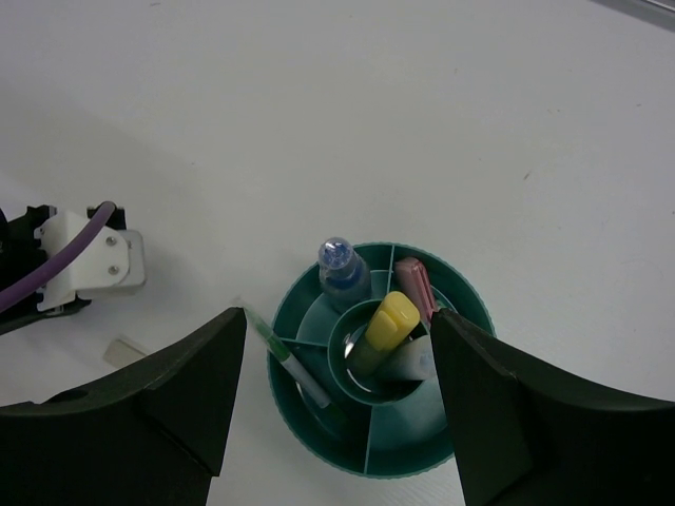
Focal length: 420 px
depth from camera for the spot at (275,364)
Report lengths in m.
0.276
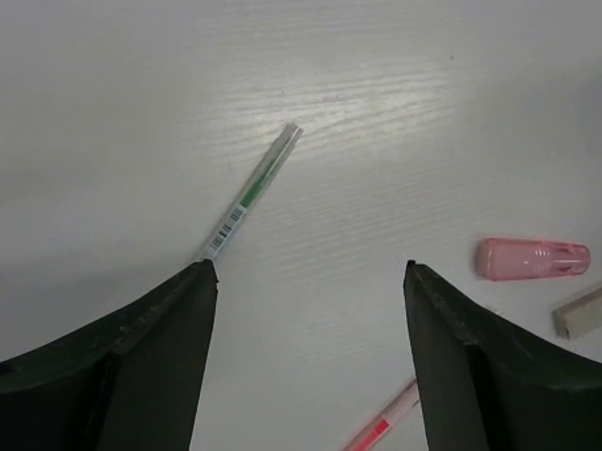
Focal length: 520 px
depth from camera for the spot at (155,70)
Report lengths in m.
0.262
